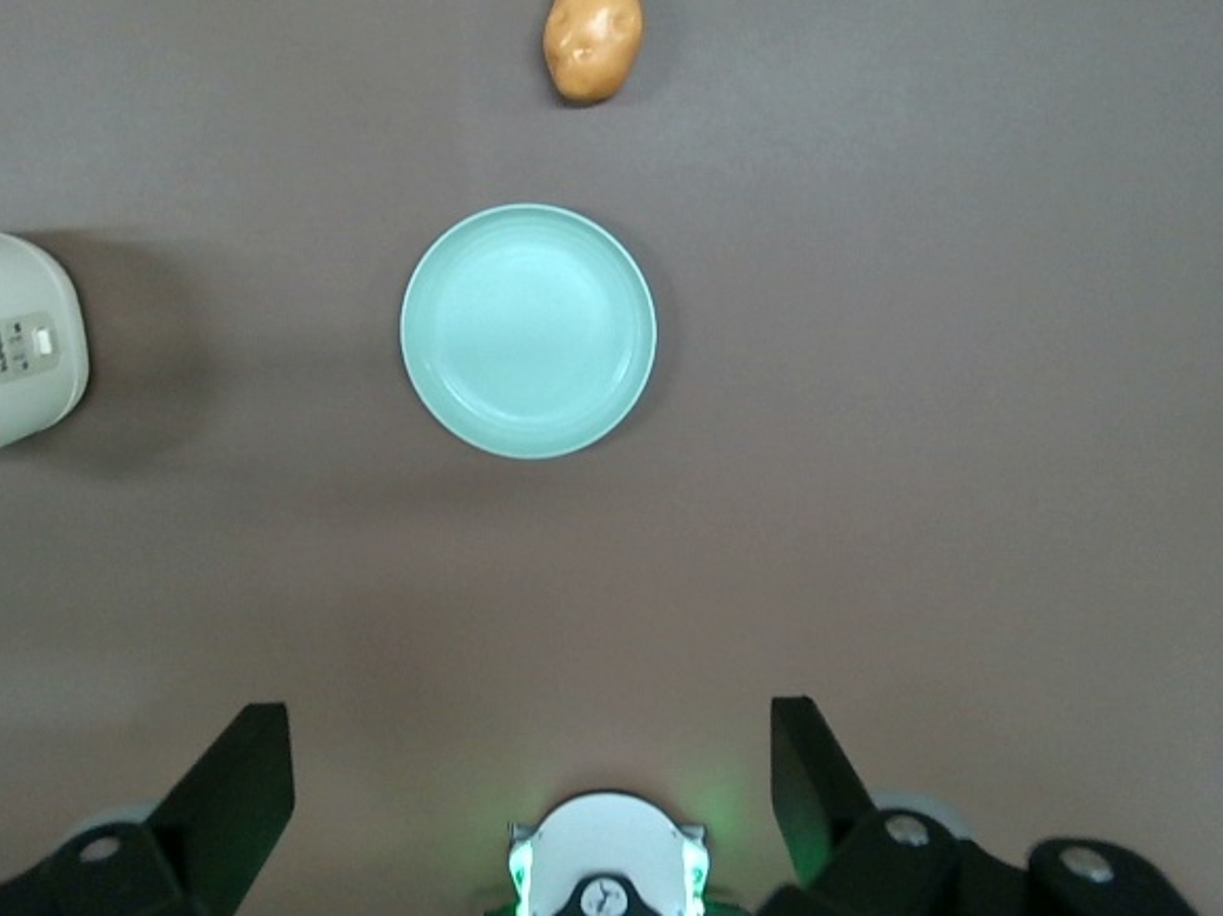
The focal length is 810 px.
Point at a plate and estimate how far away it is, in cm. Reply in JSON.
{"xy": [527, 325], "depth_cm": 63.9}
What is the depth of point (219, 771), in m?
0.114
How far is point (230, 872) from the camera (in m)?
0.115
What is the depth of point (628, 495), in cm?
68.2
